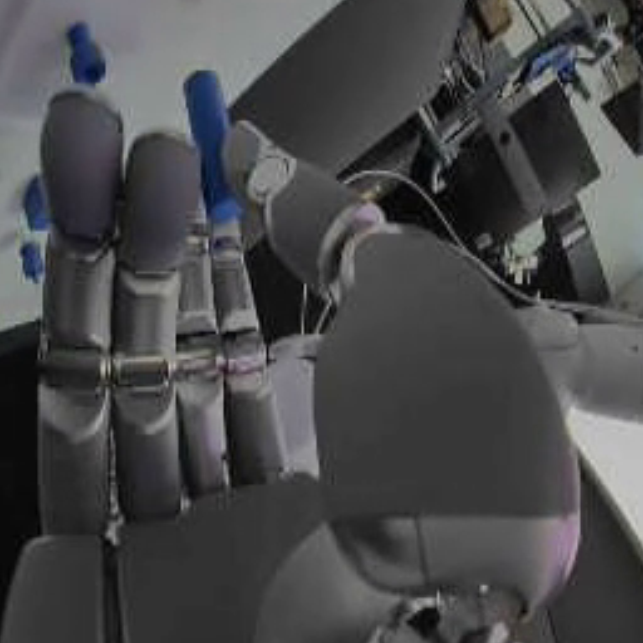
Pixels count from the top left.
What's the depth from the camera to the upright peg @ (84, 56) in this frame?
84 mm from the camera.
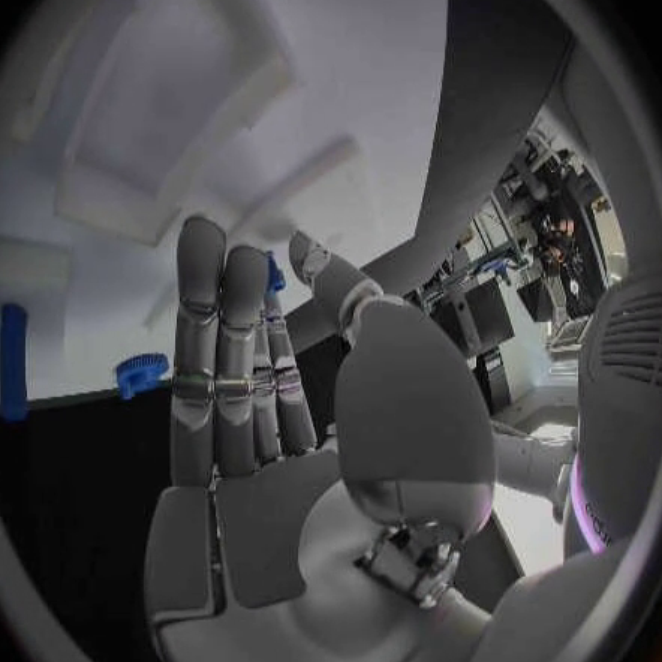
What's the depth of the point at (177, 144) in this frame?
44 mm from the camera.
